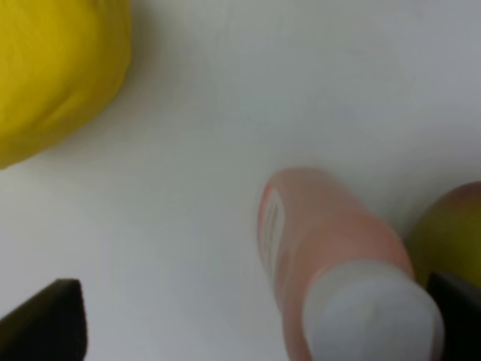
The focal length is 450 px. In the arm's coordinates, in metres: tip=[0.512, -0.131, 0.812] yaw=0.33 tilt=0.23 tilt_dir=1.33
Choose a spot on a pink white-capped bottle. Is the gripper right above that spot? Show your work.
Pink white-capped bottle: at (331, 263)
Spot straight below the gripper: (227, 215)
Error right in the image ~ 0.017 m
Error up in the image ~ 0.012 m, ignoring height (the point only appears below the landing spot because of the viewpoint)
Image right, in the arm's axes = (cos(yaw), sin(yaw)) = (cos(0.33), sin(0.33)) = (0.946, 0.324)
Image up, in the arm's axes = (-sin(yaw), cos(yaw)) = (-0.324, 0.946)
Move = error right * image right + error up * image up = 0.017 * (0.946, 0.324) + 0.012 * (-0.324, 0.946) = (0.012, 0.017) m
New position = tip + move = (0.512, -0.131) + (0.012, 0.017) = (0.524, -0.114) m
Distance to move = sqrt(0.012**2 + 0.017**2) = 0.021 m
Lined up (within 0.02 m)? 0.021 >= 0.02, so no
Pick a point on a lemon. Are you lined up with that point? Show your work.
Lemon: at (52, 68)
Spot straight below the gripper: (227, 215)
Error right in the image ~ -0.053 m
Error up in the image ~ 0.061 m
Image right, in the arm's axes = (cos(yaw), sin(yaw)) = (cos(0.33), sin(0.33)) = (0.946, 0.324)
Image up, in the arm's axes = (-sin(yaw), cos(yaw)) = (-0.324, 0.946)
Move = error right * image right + error up * image up = -0.053 * (0.946, 0.324) + 0.061 * (-0.324, 0.946) = (-0.070, 0.041) m
New position = tip + move = (0.512, -0.131) + (-0.070, 0.041) = (0.442, -0.090) m
Distance to move = sqrt((-0.070)**2 + 0.041**2) = 0.081 m
Lined up (within 0.02 m)? 0.081 >= 0.02, so no
